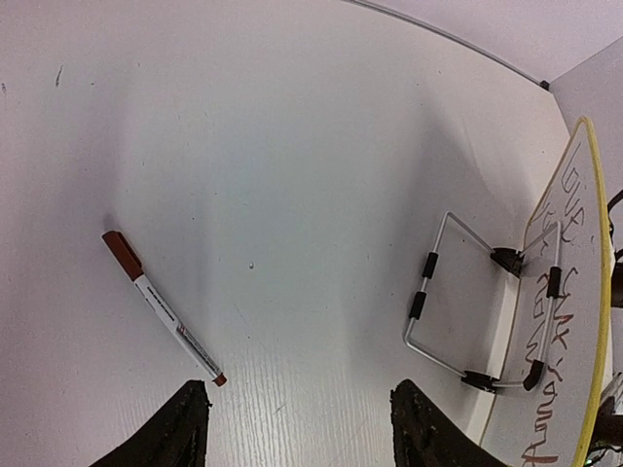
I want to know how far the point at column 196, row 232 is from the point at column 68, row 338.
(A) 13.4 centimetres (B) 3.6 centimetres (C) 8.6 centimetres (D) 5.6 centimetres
A
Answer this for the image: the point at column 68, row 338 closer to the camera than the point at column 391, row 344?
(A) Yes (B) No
A
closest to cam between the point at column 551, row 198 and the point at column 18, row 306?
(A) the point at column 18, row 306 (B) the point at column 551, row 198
A
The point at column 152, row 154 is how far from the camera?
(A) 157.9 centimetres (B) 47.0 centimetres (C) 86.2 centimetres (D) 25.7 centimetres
D
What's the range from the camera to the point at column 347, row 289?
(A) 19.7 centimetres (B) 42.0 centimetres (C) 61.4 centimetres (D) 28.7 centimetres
D
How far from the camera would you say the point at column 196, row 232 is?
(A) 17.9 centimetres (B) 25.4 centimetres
B
